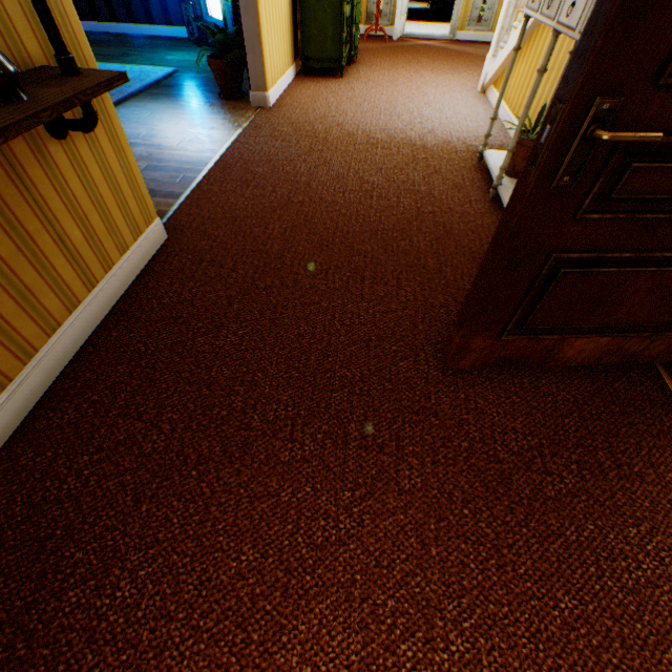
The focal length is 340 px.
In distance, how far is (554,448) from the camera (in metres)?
1.49

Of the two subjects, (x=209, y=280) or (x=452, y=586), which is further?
(x=209, y=280)

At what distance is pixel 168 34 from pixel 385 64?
4.96m

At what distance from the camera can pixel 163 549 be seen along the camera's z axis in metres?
1.20

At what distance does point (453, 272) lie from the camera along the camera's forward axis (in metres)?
2.28

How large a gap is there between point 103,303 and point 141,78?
507cm

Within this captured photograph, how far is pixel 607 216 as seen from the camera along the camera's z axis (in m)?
1.10

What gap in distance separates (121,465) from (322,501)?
33.3 inches

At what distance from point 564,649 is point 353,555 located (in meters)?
0.70

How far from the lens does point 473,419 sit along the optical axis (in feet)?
5.15

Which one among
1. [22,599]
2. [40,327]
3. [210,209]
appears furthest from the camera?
[210,209]

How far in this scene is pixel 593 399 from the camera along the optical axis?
166 cm

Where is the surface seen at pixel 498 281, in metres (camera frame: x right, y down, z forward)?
(0.63, -0.21, 1.31)

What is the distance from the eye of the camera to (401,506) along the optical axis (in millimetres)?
1316

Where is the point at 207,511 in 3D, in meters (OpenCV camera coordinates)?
(-0.49, 0.67, 1.28)

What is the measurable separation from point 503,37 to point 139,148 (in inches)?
198

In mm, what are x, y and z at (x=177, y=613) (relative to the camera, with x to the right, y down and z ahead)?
(-512, 900, 1089)

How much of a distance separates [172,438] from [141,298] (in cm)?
99

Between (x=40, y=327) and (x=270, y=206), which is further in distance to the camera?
(x=270, y=206)

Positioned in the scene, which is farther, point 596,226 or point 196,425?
point 196,425

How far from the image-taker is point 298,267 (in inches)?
89.3

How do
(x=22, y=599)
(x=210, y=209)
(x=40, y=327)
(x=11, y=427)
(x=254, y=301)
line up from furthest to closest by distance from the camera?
(x=210, y=209) > (x=254, y=301) > (x=40, y=327) > (x=11, y=427) > (x=22, y=599)

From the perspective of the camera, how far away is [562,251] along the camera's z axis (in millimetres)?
1217
